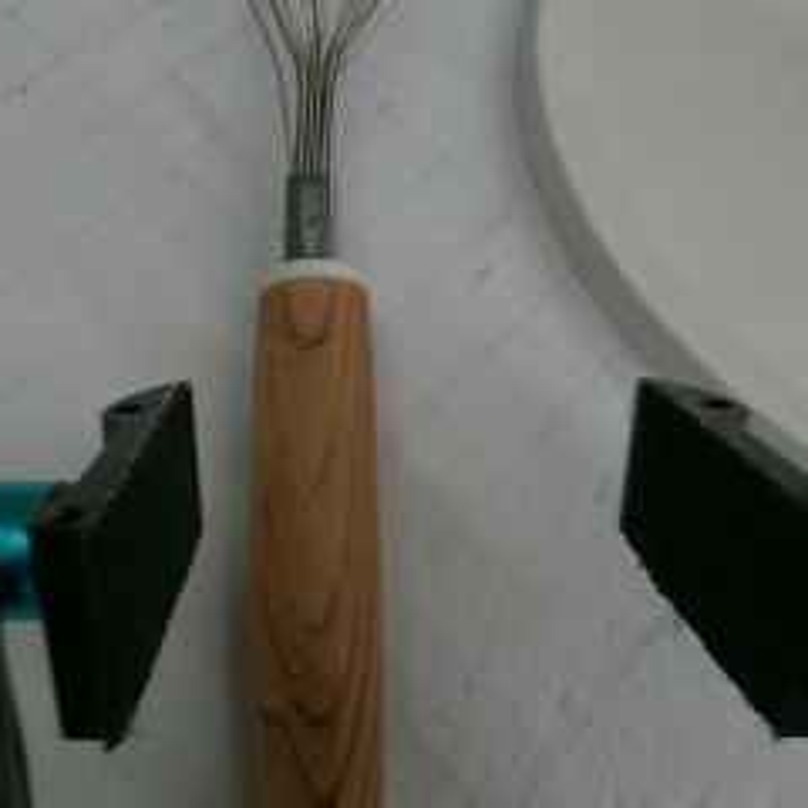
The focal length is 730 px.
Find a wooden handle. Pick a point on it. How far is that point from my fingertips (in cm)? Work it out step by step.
Where the fingertips would meet: pixel (393, 446), depth ≈ 11.2 cm
Wooden handle: pixel (314, 506), depth ≈ 11.6 cm
Forward = object depth − fingertip depth = 11.6 − 11.2 = 0.4 cm
Right of the fingertips ≈ -1.2 cm
Down from the fingertips ≈ 1.0 cm
Total distance = √(forward² + right² + down²) = √(0.4² + (-1.2)² + 1.0²) = 1.6 cm
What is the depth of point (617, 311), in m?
0.15
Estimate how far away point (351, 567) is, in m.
0.11
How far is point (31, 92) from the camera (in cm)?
16.3
